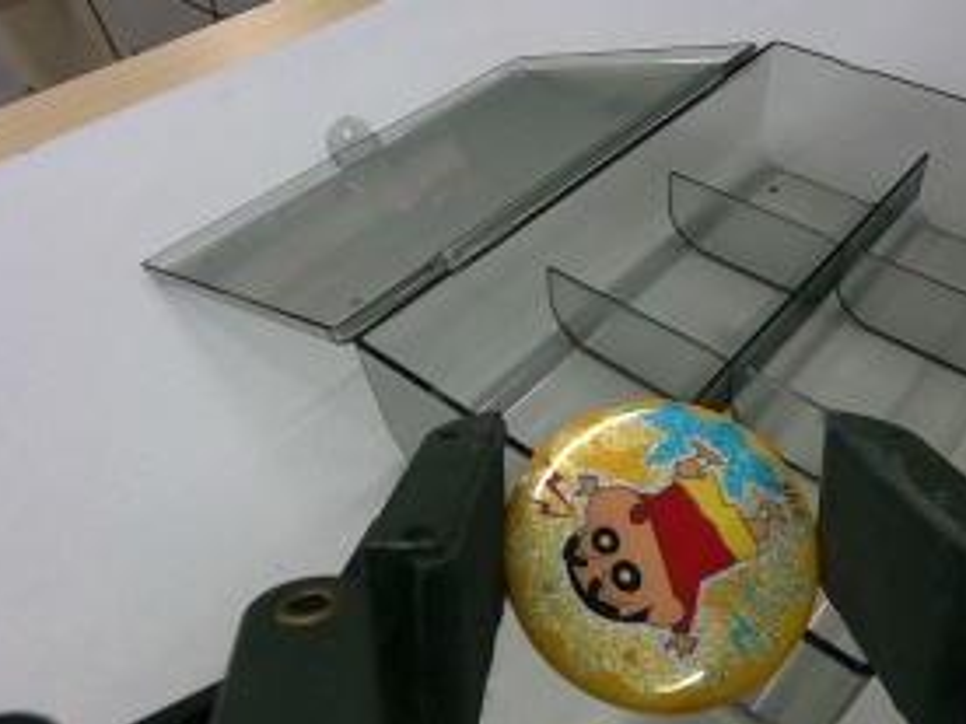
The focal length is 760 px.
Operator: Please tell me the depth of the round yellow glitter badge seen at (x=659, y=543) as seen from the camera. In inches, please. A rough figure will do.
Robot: 3 inches
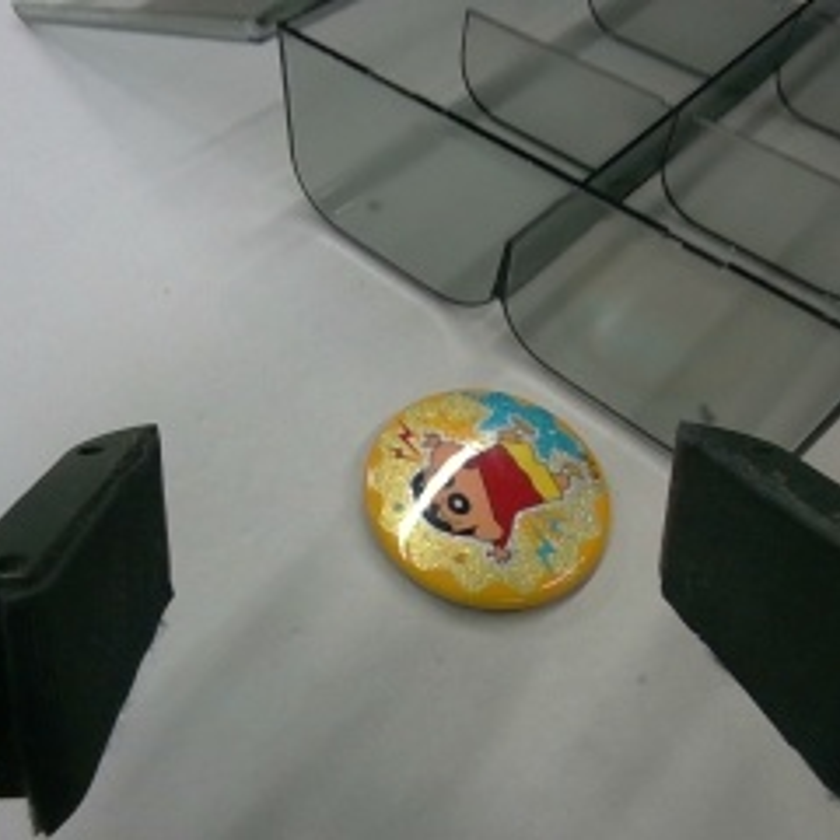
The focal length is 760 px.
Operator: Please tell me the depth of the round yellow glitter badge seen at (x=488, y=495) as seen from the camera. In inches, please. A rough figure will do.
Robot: 5 inches
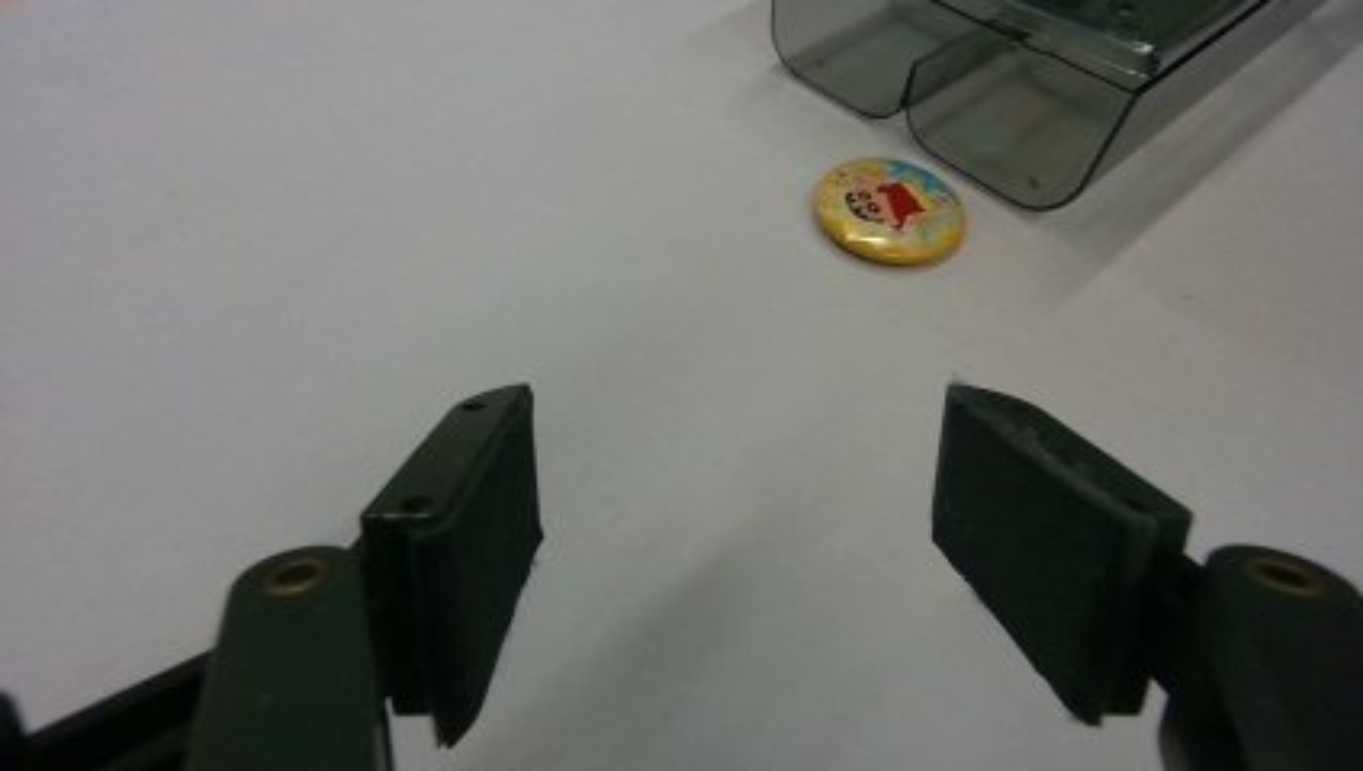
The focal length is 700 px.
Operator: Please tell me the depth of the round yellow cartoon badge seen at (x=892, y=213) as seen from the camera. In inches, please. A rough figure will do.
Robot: 8 inches
